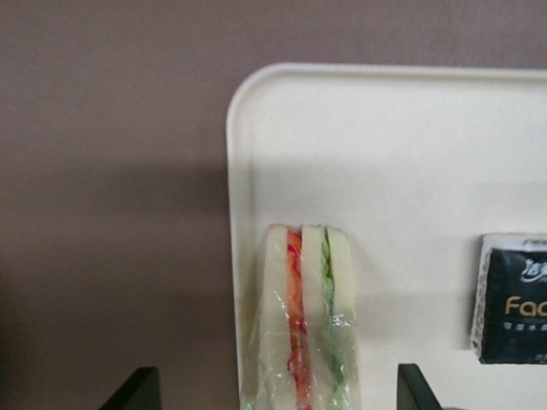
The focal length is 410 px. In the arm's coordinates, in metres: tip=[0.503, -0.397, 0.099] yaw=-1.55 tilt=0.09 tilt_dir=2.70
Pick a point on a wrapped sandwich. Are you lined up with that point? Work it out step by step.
Wrapped sandwich: pixel (304, 347)
Where the gripper would land: (312, 307)
Gap right in the image: about -0.003 m
Gap up in the image: about -0.014 m
Image right, in the arm's axes = (cos(yaw), sin(yaw)) = (cos(-1.55), sin(-1.55)) = (0.021, -1.000)
Image up, in the arm's axes = (-sin(yaw), cos(yaw)) = (1.000, 0.021)
Move = gap right * image right + gap up * image up = -0.003 * (0.021, -1.000) + (-0.014) * (1.000, 0.021) = (-0.014, 0.003) m
Target = tip + move = (0.503, -0.397) + (-0.014, 0.003) = (0.489, -0.394) m
Distance to move = sqrt((-0.014)^2 + 0.003^2) = 0.014 m
Lined up (within 0.02 m)? 0.014 < 0.02, so yes
